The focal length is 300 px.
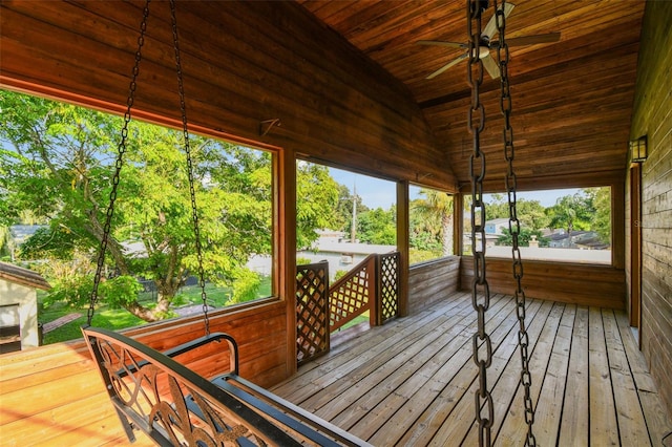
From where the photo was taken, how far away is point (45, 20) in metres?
1.61

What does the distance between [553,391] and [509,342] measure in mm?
1053

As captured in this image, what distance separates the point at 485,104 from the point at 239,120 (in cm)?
401

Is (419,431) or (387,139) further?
(387,139)

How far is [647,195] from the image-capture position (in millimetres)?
2812

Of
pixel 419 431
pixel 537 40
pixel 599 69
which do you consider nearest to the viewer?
pixel 419 431

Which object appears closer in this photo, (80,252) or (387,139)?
(80,252)

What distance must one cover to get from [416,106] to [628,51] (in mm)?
2534

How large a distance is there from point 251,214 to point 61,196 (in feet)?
4.91

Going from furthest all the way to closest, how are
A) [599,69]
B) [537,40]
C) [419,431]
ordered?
[599,69], [537,40], [419,431]

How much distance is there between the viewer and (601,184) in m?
5.12

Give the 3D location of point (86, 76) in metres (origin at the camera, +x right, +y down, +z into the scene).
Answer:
(-1.44, -0.85, 1.73)

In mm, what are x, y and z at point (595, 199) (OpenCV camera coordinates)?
(4576, -416, 5266)

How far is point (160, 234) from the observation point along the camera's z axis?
276cm

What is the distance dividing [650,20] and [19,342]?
212 inches

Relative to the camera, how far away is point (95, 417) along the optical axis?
5.76ft

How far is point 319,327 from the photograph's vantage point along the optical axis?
327 centimetres

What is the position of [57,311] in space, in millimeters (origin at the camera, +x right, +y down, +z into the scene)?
(-1728, 543, 1854)

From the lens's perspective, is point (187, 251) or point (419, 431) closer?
point (419, 431)

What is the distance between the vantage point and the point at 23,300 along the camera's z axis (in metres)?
1.72

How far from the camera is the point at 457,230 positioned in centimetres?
649

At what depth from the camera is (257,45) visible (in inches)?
102

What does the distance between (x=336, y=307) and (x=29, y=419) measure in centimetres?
301
